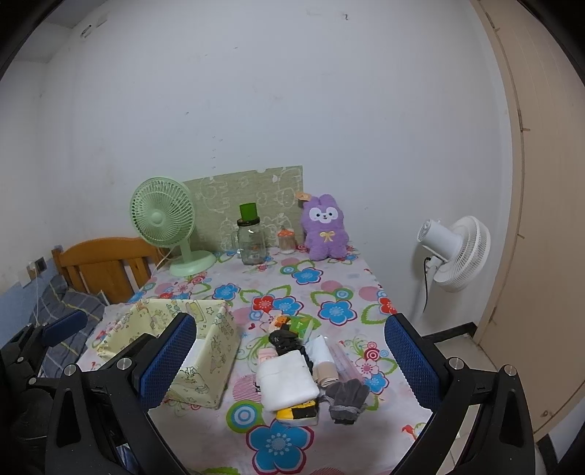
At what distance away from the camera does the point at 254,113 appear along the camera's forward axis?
2.153 ft

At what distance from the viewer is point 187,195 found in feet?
1.855

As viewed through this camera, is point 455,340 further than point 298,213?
Yes

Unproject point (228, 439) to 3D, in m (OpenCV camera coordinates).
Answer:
(-0.082, 0.249, 0.211)

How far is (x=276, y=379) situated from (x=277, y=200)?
620 millimetres

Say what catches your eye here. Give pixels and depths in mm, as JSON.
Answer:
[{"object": "grey glove", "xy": [346, 400], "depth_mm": 228}, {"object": "folded white cloth", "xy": [289, 382], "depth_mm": 255}]

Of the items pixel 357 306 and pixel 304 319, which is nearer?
pixel 304 319

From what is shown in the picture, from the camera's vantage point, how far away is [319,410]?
0.251 m

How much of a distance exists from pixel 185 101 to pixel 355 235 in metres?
0.815

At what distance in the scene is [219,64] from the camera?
22.41 inches

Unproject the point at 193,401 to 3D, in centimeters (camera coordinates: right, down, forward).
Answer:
(-13.8, 21.5, 24.7)

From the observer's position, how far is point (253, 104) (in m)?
0.642

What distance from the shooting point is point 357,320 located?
0.421m

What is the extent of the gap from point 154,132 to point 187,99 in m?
0.180

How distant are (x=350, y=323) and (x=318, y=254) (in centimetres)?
29.9

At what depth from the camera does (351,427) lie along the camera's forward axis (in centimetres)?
21.8

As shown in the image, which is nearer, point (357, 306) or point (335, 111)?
point (357, 306)

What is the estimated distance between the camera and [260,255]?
0.704 meters
